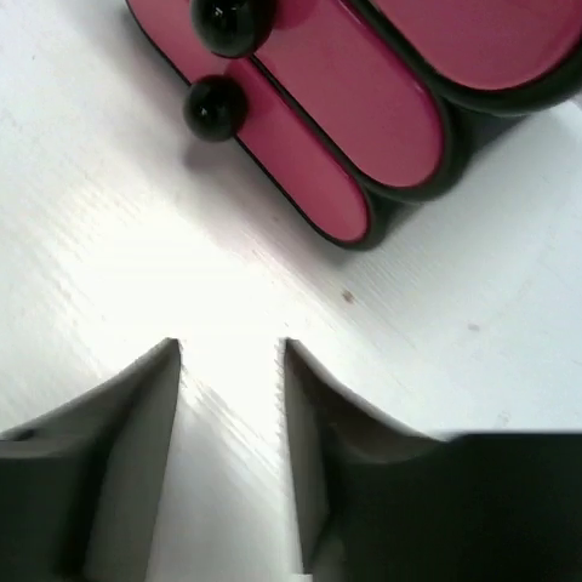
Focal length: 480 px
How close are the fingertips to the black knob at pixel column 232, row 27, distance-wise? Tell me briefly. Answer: It measures 11.0 cm.
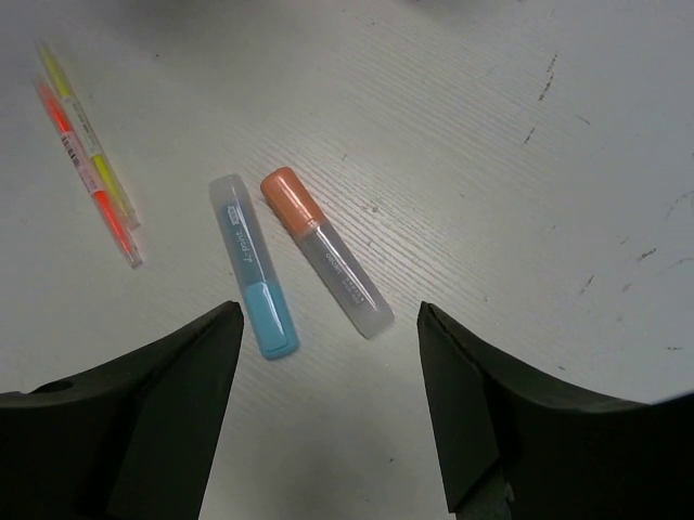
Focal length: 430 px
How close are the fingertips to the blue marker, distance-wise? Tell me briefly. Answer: It measures 11.5 cm.
